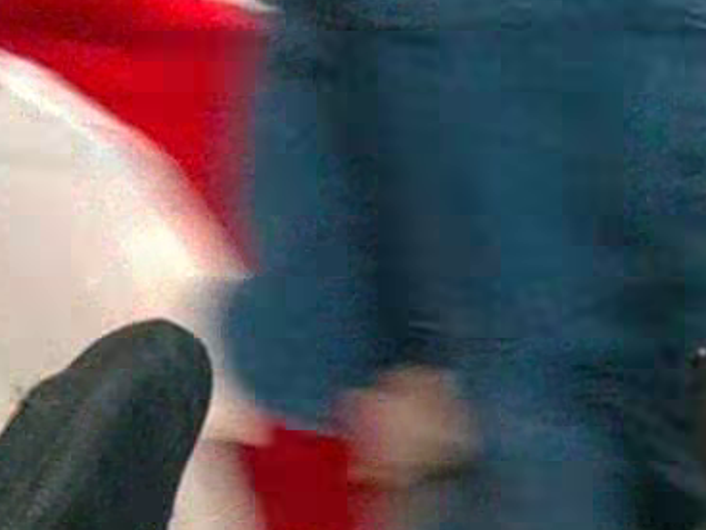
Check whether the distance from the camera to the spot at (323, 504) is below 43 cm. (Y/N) N
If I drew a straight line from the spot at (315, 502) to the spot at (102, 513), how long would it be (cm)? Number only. 75.6
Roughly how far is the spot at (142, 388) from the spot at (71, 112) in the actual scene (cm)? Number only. 42.5
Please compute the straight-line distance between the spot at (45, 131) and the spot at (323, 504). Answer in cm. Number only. 48.2
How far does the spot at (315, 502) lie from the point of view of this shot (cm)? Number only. 79.1
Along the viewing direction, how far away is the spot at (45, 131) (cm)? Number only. 47.5
